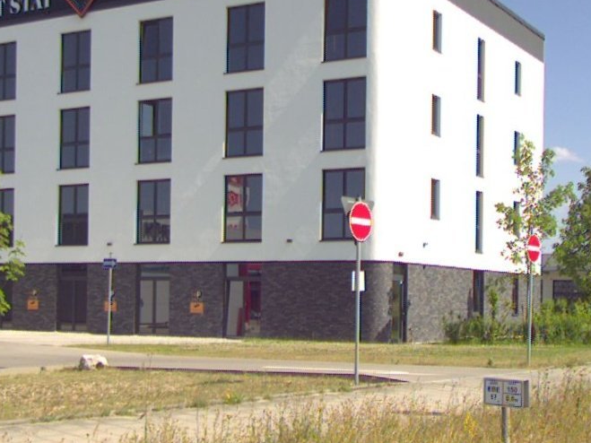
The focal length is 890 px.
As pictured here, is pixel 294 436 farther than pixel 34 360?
No

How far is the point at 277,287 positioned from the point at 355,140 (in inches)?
233

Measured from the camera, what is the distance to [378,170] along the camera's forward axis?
3210cm

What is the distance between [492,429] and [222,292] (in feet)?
84.3

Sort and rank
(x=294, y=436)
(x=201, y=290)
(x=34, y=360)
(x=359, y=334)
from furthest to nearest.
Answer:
(x=201, y=290)
(x=359, y=334)
(x=34, y=360)
(x=294, y=436)

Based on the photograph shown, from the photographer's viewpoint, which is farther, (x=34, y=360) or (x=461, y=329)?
(x=461, y=329)

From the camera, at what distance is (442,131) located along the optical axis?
118ft

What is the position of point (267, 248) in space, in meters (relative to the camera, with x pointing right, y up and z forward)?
(-1.09, -1.00, 33.59)

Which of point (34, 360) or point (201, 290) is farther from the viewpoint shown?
point (201, 290)

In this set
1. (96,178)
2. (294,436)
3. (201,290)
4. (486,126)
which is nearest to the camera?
(294,436)

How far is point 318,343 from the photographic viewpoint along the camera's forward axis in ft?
93.0

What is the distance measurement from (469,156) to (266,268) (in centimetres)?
1037

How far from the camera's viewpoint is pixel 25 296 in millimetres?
38110

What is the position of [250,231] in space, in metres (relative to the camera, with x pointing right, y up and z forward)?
(-1.77, -0.40, 34.38)

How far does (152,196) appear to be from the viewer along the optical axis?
36.4 meters

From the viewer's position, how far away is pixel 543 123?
45625 millimetres

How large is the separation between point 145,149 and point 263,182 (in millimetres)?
7295

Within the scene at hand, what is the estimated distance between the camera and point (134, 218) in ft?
119

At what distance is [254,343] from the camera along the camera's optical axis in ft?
90.5

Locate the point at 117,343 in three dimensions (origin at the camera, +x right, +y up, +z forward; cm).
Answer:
(-588, -386, 2881)

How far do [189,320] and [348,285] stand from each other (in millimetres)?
6763

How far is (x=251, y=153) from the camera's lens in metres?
34.2

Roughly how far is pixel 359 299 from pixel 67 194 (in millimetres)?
14183
